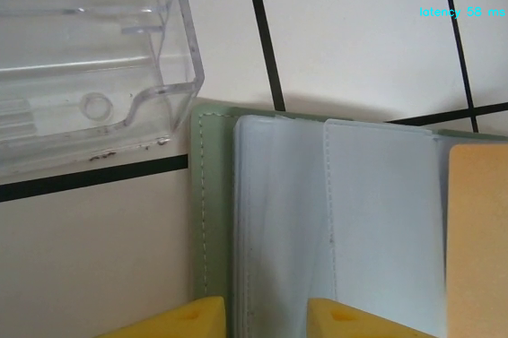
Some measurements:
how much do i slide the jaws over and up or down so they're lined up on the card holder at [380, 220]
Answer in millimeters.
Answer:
39 to the right, 9 up
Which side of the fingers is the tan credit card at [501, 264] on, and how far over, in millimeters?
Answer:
83 to the right
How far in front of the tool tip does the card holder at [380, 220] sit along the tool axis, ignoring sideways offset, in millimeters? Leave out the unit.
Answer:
34
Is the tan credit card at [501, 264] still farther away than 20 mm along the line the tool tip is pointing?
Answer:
Yes.
